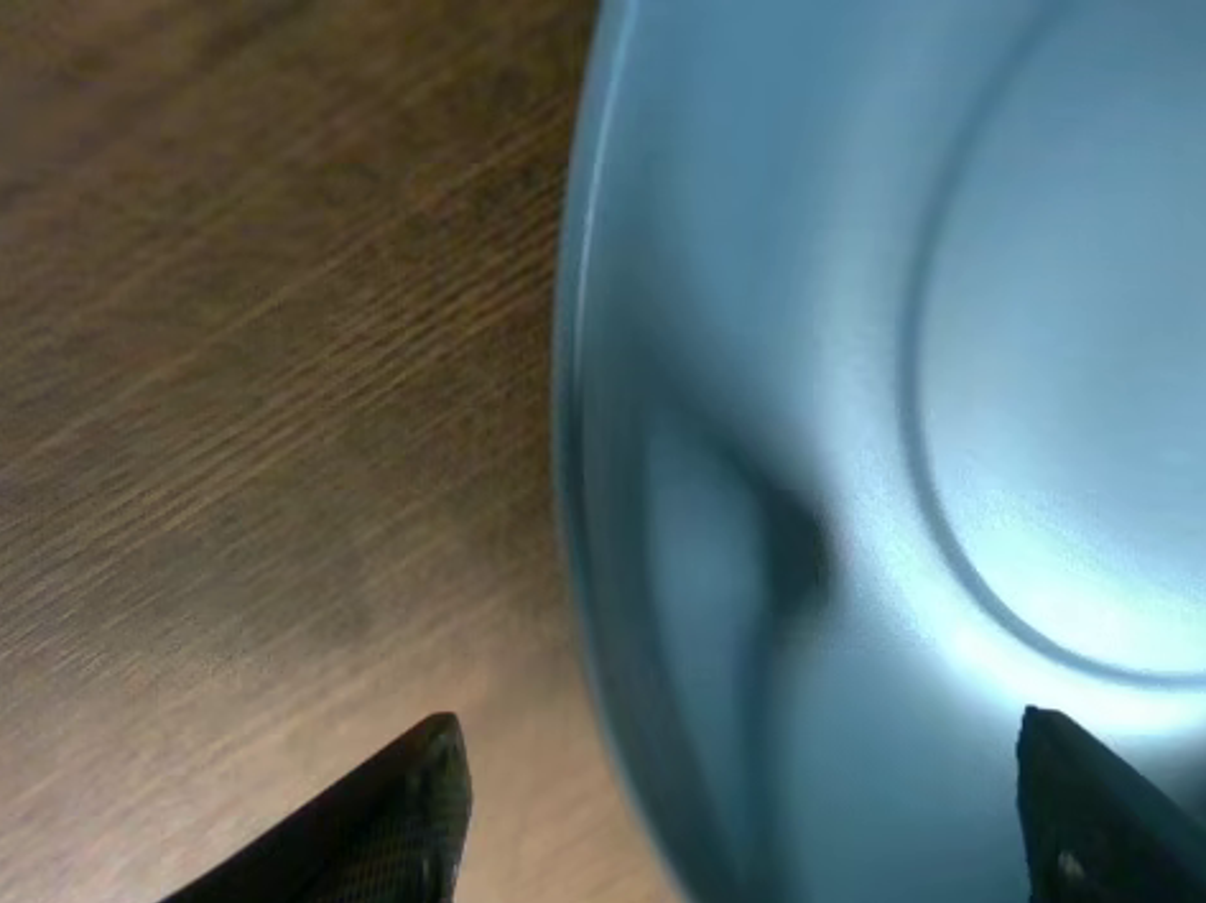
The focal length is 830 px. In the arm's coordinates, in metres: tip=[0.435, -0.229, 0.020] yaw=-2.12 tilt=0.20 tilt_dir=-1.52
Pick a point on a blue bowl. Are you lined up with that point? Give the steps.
Blue bowl: at (1067, 383)
Spot straight below the gripper: (696, 653)
Gap right in the image ≈ 0.052 m
Gap up in the image ≈ 0.036 m
Image right, in the arm's axes = (cos(yaw), sin(yaw)) = (cos(-2.12), sin(-2.12)) = (-0.522, -0.853)
Image up, in the arm's axes = (-sin(yaw), cos(yaw)) = (0.853, -0.522)
Move = gap right · image right + gap up · image up = 0.052 · (-0.522, -0.853) + 0.036 · (0.853, -0.522) = (0.004, -0.063) m
Target = tip + move = (0.435, -0.229) + (0.004, -0.063) = (0.439, -0.292) m
Distance to move = √(0.004² + (-0.063)²) = 0.063 m
Lined up (within 0.02 m)? 0.063 ≥ 0.02, so no
